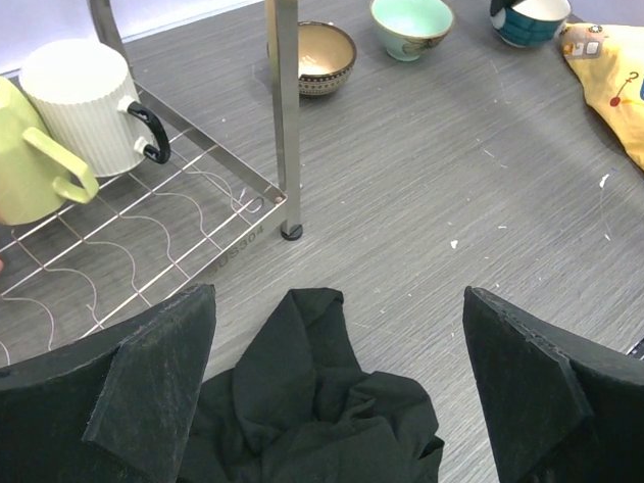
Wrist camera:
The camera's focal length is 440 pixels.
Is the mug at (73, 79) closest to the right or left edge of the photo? Left
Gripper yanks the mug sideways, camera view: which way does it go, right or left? Right
